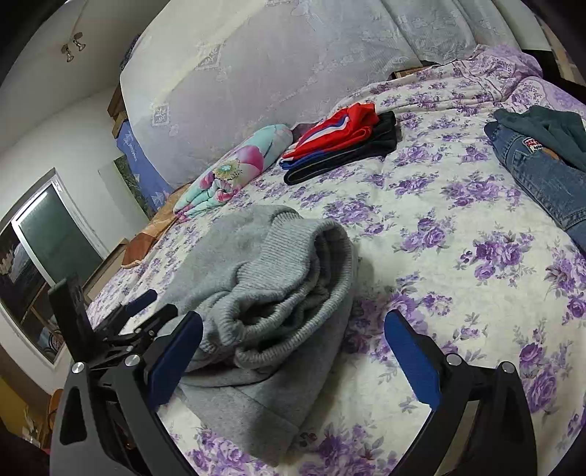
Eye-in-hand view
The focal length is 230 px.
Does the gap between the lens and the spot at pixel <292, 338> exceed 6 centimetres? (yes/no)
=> Yes.
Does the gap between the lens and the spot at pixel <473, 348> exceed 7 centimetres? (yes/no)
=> Yes.
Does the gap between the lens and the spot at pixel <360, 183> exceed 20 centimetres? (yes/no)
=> Yes.
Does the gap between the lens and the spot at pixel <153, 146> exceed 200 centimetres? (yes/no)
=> No.
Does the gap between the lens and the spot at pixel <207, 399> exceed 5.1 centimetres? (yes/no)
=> Yes.
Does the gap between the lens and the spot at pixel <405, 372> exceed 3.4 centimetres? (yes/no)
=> Yes.
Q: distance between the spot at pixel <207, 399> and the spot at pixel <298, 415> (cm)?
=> 6.1
